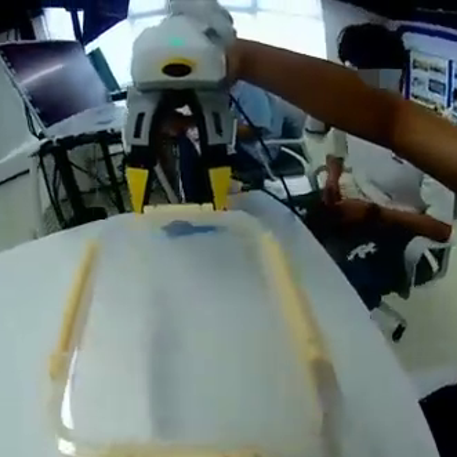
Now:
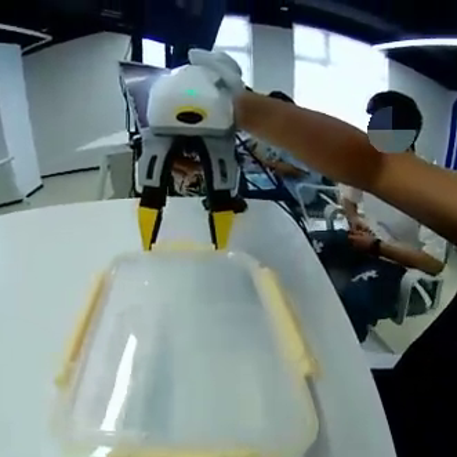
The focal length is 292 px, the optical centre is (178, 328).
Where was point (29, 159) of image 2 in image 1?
out of view
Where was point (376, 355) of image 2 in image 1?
[417, 382]
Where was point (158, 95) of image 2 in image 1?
moved
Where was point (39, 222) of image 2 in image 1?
out of view
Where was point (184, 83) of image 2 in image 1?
moved
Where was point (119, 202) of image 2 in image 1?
[40, 245]
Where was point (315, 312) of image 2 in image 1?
[389, 445]
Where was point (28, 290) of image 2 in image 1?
out of view
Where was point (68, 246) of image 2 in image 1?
out of view
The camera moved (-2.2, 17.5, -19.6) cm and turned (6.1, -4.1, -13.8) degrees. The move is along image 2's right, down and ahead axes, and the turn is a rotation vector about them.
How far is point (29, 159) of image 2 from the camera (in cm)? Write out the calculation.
Same point in image 1: out of view, so can't triangulate
Depth by eye ≈ 332.2 cm
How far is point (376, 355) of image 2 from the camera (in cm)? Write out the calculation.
Same point in image 1: (417, 382)
Lens distortion: too large to triangulate
Depth by eye ≈ 52.7 cm
